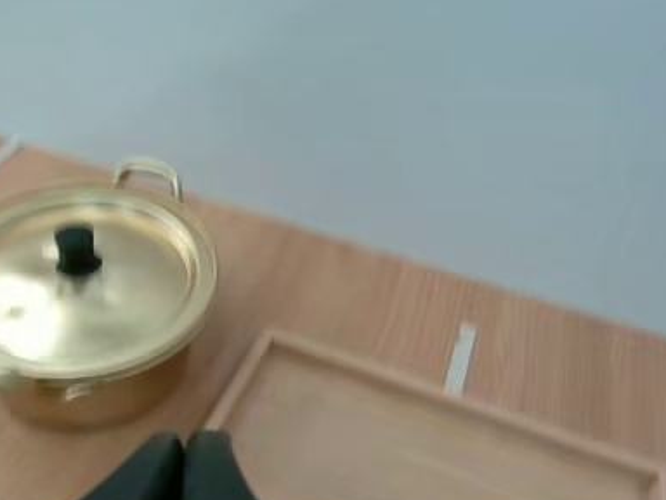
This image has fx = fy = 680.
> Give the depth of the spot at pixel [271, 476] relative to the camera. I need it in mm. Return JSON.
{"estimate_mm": 381}
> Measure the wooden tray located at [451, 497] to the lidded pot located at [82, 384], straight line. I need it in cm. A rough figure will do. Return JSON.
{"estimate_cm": 22}
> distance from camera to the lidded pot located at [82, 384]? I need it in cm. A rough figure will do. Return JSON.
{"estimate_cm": 34}
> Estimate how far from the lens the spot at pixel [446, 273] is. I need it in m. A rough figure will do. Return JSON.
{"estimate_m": 0.56}
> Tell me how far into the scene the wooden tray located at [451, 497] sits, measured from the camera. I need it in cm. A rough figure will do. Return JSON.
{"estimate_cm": 39}
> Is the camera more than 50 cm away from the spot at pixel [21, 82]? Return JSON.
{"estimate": true}
